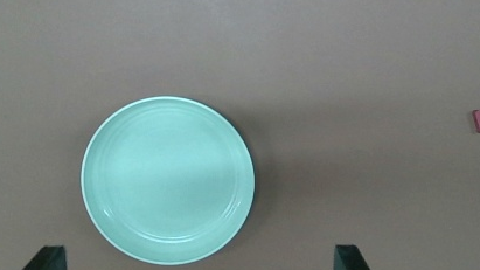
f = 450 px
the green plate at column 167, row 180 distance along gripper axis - 0.36 m
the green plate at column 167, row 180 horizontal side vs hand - left
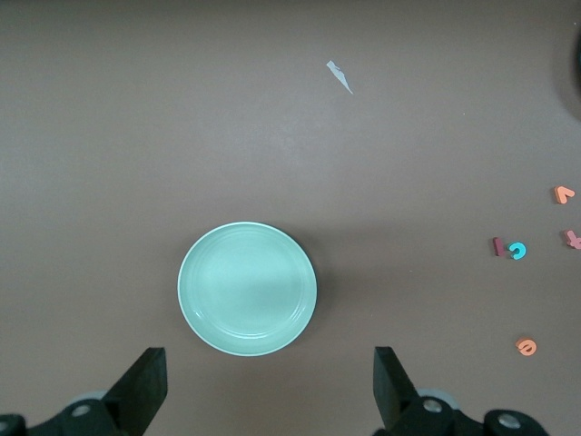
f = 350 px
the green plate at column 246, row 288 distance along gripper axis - 0.35 m
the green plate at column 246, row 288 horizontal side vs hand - left
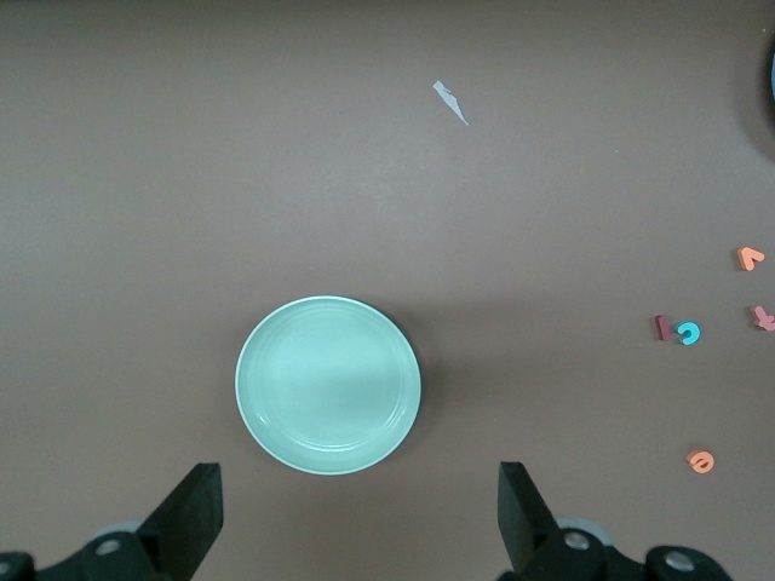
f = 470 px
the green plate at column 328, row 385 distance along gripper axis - 0.35 m
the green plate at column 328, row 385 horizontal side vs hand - left
